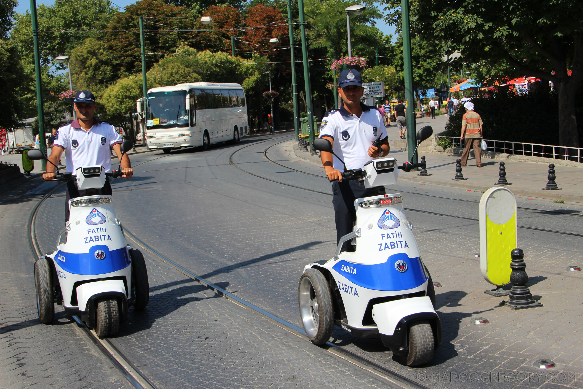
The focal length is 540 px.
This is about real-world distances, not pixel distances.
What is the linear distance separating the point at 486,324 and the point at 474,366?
0.86 meters

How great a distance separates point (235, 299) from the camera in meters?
5.49

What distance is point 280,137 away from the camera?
40.0 m

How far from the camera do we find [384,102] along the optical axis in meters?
44.3

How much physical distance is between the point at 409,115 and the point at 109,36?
40289 millimetres

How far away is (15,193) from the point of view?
624 inches

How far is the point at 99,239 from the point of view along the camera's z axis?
181 inches

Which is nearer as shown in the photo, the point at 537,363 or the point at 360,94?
the point at 537,363

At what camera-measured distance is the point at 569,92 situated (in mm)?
16188

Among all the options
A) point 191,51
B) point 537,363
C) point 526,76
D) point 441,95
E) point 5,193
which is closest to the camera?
point 537,363

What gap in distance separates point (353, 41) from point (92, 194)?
36.8 meters

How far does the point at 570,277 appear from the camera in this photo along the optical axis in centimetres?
547

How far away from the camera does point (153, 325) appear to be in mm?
4879

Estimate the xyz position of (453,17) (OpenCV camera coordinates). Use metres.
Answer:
(4.44, -4.87, 14.88)

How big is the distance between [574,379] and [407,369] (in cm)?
102

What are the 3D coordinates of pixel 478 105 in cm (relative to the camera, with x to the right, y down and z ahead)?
(680, -322, 1969)

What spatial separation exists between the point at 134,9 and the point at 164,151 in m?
23.0

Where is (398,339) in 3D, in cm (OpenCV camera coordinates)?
(69, 94, 350)

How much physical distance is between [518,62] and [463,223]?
12126 millimetres

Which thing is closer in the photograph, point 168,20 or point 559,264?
point 559,264

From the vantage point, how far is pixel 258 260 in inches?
274

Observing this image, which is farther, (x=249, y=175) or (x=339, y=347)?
(x=249, y=175)

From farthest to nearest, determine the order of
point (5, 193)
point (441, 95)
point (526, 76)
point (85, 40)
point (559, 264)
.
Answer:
point (441, 95) > point (85, 40) > point (526, 76) > point (5, 193) > point (559, 264)
